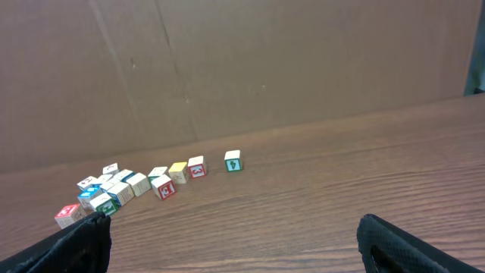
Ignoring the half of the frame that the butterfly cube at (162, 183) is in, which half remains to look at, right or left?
right
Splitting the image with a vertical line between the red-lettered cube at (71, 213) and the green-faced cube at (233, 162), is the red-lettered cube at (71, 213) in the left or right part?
left
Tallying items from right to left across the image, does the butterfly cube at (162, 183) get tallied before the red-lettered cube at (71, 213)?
yes
